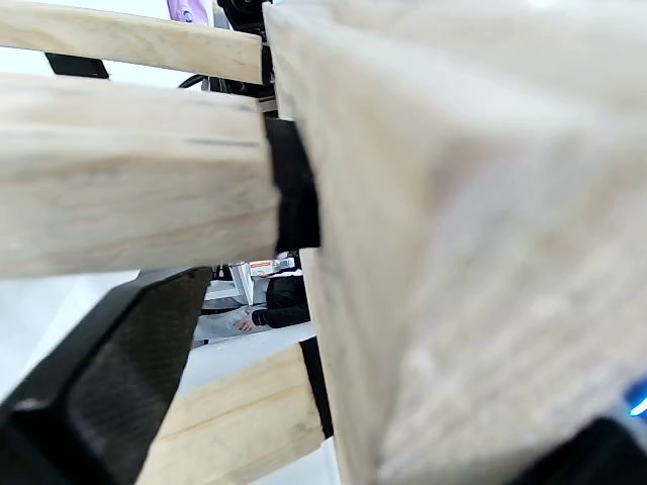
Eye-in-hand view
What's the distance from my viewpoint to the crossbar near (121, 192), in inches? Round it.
2 inches
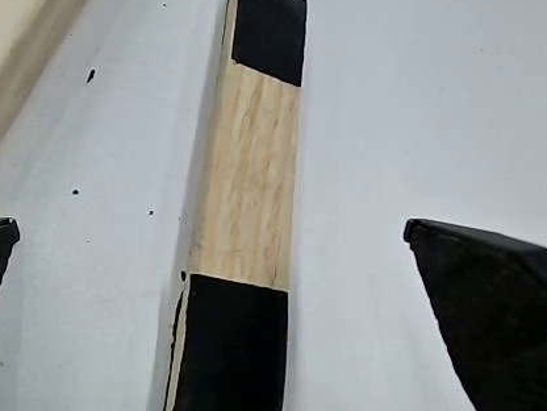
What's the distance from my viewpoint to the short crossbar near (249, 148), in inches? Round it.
5 inches
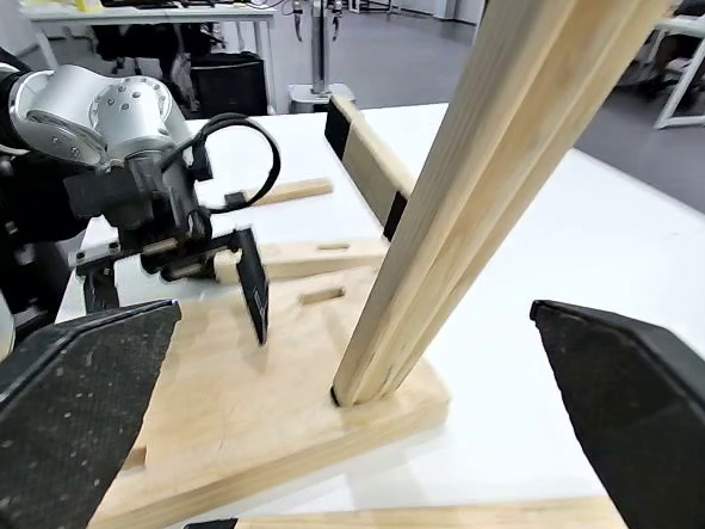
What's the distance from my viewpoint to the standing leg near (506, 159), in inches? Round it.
4 inches
